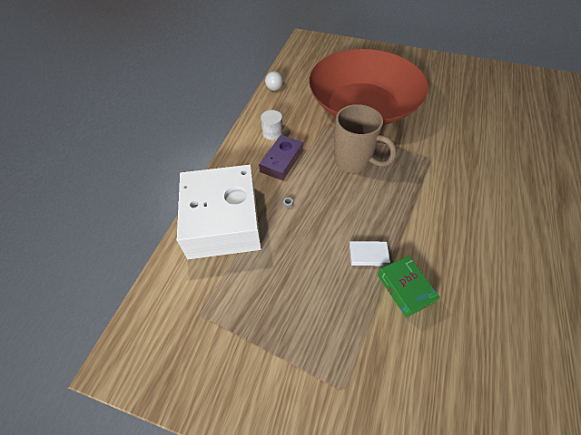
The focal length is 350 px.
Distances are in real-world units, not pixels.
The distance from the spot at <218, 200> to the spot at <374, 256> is 253 mm.
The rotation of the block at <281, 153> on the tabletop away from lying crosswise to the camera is 63°.
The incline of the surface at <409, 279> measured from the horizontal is 0°.
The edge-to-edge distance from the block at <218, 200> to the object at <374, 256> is 140 mm.
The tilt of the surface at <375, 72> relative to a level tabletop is 46°.
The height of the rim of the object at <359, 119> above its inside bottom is 91 mm.
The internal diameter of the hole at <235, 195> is 36 mm.
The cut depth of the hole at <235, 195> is 8 mm.
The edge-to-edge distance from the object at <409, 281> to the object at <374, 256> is 6 mm.
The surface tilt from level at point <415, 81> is 54°.
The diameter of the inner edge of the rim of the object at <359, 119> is 71 mm.
